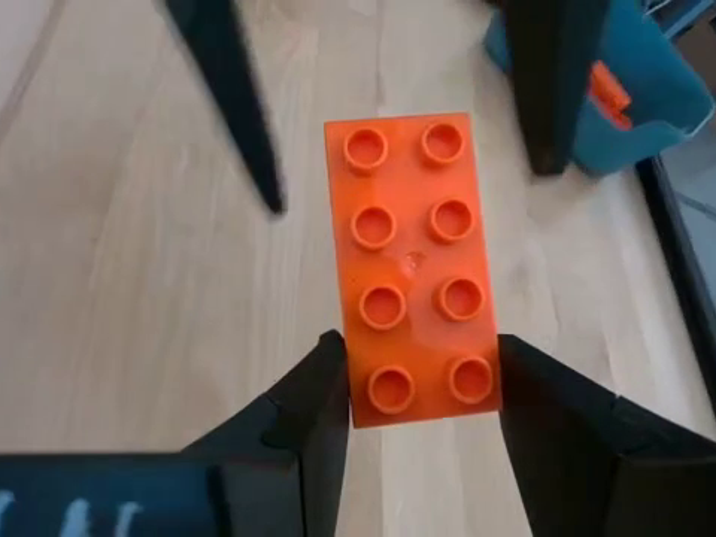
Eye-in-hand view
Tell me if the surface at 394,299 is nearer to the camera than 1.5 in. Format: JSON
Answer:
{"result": false}
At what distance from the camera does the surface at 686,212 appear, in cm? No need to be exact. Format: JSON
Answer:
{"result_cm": 243}
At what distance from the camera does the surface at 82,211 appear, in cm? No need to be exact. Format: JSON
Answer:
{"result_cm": 22}
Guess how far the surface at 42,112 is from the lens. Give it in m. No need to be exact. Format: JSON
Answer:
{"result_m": 0.23}
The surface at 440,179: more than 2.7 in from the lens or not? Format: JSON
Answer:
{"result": true}
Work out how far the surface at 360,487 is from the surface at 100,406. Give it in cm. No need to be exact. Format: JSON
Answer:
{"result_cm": 11}
